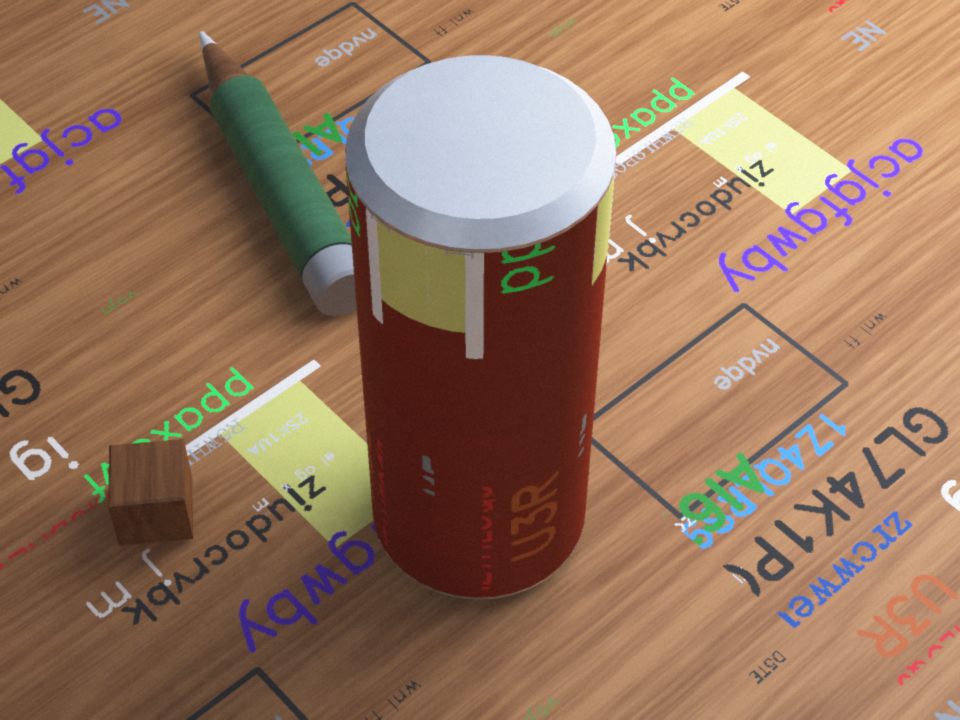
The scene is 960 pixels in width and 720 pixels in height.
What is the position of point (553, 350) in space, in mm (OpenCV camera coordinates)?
(15, -2, 372)

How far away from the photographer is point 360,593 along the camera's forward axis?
0.445 metres

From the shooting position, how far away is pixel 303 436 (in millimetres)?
474

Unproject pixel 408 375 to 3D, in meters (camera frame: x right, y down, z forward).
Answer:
(-0.015, 0.003, 0.378)

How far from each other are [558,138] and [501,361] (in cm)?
4.7

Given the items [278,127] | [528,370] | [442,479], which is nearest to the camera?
[528,370]

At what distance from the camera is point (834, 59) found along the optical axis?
1.852 feet

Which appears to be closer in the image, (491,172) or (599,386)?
(491,172)

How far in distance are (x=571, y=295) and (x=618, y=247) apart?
0.513 feet

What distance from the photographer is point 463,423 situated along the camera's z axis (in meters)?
0.384

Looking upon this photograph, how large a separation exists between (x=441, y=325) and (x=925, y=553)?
0.160 m

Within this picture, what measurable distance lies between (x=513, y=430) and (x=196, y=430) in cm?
12.0

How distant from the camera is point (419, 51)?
1.858ft

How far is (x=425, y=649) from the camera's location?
1.428 feet

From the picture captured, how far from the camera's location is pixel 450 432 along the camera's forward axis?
387 mm

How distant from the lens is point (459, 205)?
1.122ft

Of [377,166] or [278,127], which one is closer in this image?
[377,166]
